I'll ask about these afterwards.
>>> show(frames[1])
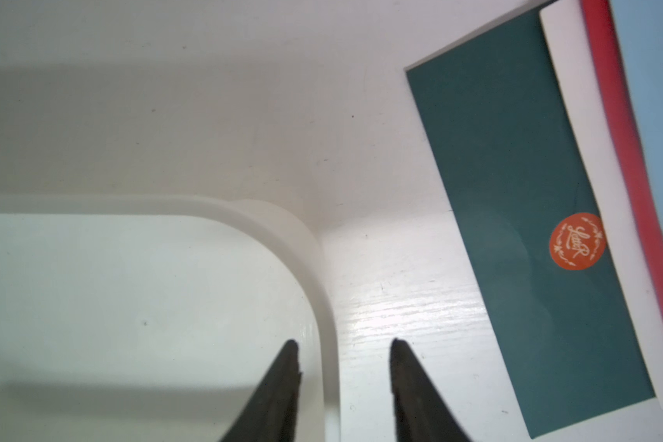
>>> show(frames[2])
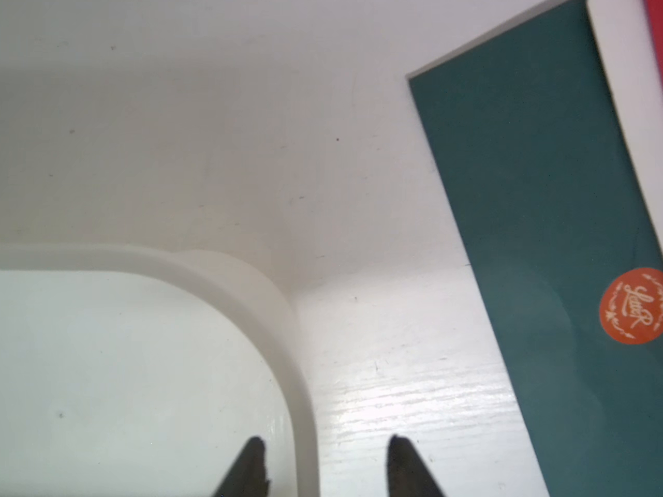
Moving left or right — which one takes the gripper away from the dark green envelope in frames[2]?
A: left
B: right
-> A
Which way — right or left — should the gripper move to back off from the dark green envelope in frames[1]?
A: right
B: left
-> B
